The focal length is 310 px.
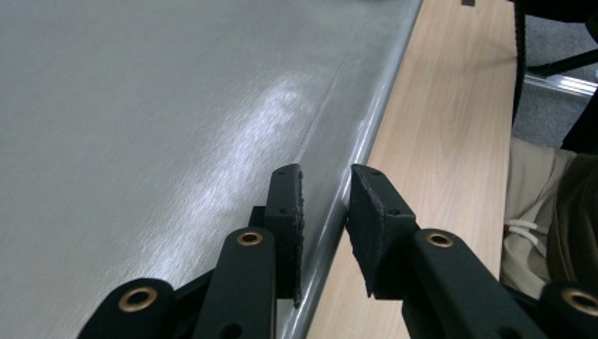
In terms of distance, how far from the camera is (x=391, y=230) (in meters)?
0.07

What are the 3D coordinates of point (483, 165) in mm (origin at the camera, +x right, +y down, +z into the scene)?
(212, -4, 351)

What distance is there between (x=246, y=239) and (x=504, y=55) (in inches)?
20.49

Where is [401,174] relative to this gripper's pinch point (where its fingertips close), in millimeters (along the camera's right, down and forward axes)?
(106, -2, 233)

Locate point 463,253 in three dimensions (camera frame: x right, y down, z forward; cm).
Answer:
(3.5, 1.8, 6.5)

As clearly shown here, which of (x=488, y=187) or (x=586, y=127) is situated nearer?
(x=488, y=187)

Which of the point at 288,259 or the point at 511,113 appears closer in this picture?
the point at 288,259

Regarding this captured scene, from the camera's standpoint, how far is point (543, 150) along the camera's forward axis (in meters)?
0.45

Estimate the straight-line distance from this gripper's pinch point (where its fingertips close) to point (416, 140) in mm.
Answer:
293

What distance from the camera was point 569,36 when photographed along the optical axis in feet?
4.65

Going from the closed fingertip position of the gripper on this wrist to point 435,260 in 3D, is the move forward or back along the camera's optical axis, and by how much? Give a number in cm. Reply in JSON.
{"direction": "back", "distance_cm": 5.0}

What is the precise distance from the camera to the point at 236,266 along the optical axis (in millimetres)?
62

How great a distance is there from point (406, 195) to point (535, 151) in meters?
0.26

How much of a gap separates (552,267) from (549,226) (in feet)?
0.20

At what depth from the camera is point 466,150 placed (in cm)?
36.3

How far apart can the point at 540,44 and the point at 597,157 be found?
131.9 cm

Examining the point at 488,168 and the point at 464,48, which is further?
the point at 464,48

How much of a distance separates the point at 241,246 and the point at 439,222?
0.30 m

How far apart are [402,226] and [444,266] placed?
0.01m

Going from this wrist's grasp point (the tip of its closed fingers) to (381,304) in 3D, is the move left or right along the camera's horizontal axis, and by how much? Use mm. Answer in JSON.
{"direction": "right", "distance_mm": 66}

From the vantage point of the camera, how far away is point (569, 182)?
0.40 metres

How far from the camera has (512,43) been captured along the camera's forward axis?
0.46 metres

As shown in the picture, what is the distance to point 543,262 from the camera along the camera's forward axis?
0.35m

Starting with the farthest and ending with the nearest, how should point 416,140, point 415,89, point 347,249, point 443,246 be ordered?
point 415,89 > point 416,140 > point 347,249 > point 443,246

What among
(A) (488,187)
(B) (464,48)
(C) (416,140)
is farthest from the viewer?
(B) (464,48)

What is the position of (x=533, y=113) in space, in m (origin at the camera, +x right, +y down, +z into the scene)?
(0.923, -0.220, 1.193)

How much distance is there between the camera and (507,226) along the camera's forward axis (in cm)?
40.3
